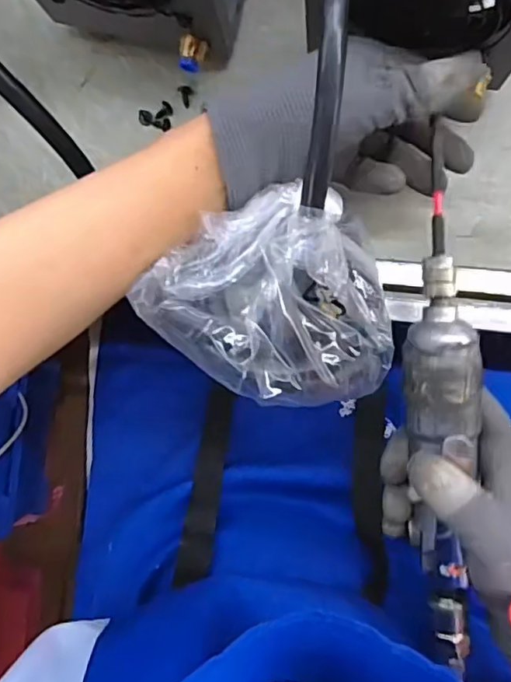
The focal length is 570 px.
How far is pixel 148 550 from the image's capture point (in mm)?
432

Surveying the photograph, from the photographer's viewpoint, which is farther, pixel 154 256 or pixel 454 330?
pixel 454 330

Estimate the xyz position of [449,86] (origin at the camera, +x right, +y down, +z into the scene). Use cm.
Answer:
(9.5, -12.4, 27.1)

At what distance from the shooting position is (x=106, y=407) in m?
0.546

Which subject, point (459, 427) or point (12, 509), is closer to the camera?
point (459, 427)

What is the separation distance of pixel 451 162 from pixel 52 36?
29.1cm

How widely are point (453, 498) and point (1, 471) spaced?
52.3 centimetres

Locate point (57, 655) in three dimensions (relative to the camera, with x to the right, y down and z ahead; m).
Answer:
(-0.096, 0.153, 0.284)

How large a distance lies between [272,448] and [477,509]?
27.6cm

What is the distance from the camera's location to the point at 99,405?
0.548 meters

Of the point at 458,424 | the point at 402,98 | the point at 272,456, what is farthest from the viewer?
the point at 272,456

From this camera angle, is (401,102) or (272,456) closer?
(401,102)

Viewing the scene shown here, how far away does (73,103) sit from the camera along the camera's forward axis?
1.313 feet

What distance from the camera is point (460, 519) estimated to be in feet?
0.905

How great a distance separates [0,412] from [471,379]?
501 millimetres

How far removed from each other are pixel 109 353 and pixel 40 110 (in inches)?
12.11

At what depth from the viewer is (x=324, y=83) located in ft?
0.726

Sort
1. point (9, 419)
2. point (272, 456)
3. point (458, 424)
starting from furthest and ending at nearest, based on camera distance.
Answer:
point (9, 419), point (272, 456), point (458, 424)

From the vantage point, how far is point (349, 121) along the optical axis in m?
0.270

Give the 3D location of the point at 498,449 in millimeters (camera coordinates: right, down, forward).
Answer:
(132, 59, 306)

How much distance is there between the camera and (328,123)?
225 millimetres

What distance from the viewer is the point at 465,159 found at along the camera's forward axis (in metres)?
0.320

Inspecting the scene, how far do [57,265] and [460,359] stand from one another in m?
0.203
